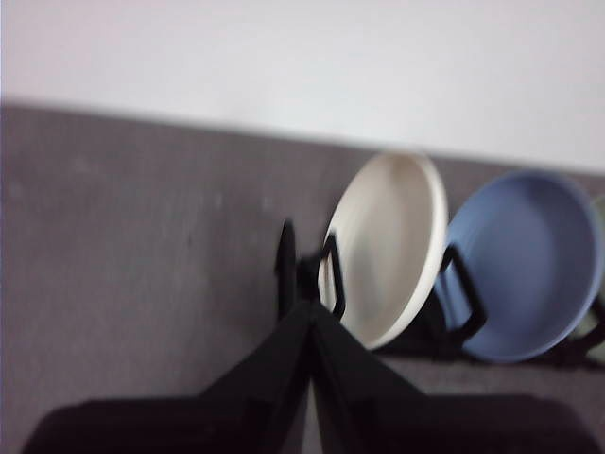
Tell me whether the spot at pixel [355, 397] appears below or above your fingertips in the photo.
below
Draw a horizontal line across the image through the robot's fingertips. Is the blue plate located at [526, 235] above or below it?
above
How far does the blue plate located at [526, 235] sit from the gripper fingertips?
approximately 40.5 cm
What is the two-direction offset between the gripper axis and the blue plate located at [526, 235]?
22.8 cm to the right and 9.8 cm down
